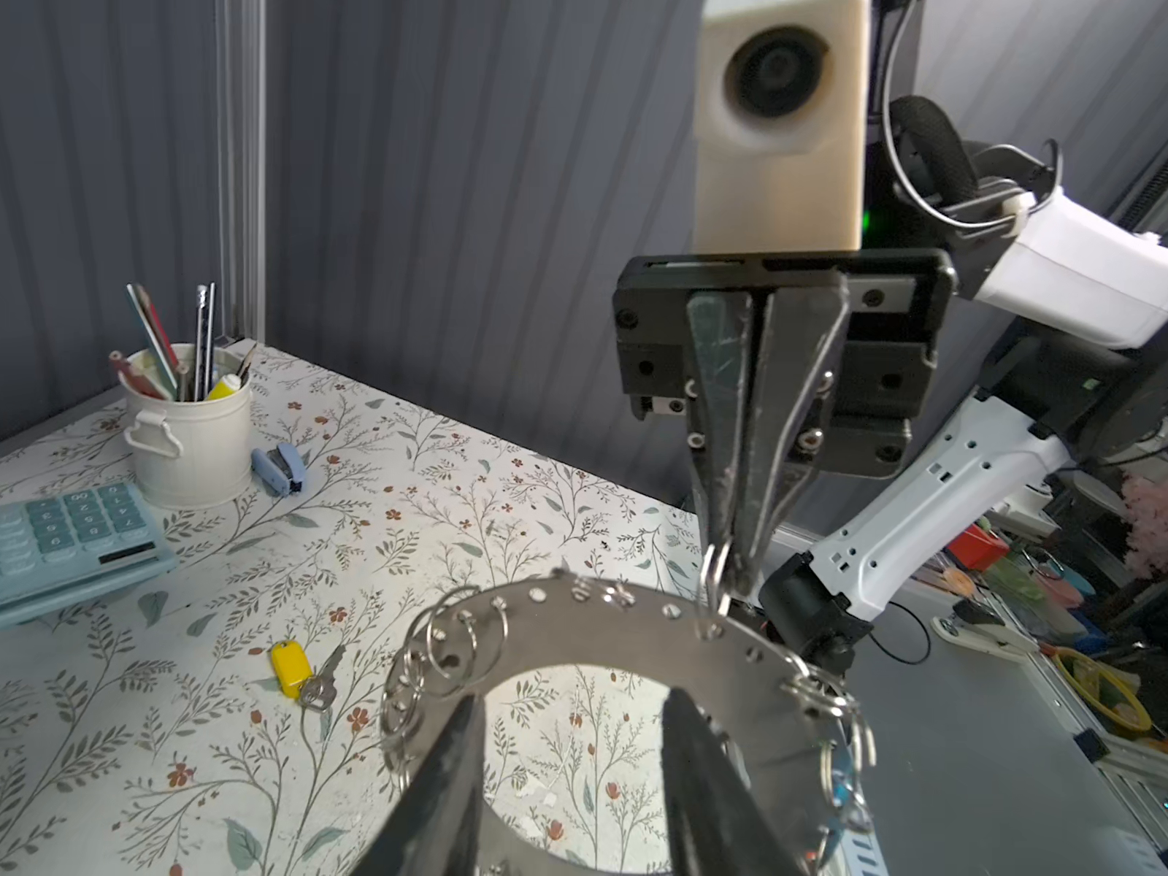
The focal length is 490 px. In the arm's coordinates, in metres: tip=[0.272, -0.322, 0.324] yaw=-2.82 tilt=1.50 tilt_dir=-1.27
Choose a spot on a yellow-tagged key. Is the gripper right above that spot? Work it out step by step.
Yellow-tagged key: pixel (286, 655)
Spot straight below the gripper: below the picture
Gap right in the picture ≈ -0.143 m
Gap up in the picture ≈ 0.200 m
Picture right, in the arm's axes = (cos(yaw), sin(yaw)) = (cos(-2.82), sin(-2.82)) = (-0.949, -0.316)
Picture up, in the arm's axes = (-sin(yaw), cos(yaw)) = (0.316, -0.949)
Move = gap right × picture right + gap up × picture up = -0.143 × (-0.949, -0.316) + 0.200 × (0.316, -0.949) = (0.199, -0.145) m
New position = tip + move = (0.272, -0.322) + (0.199, -0.145) = (0.471, -0.467) m
Length of the move = √(0.199² + (-0.145)²) = 0.246 m
Lined up (within 0.02 m)? 0.246 ≥ 0.02, so no
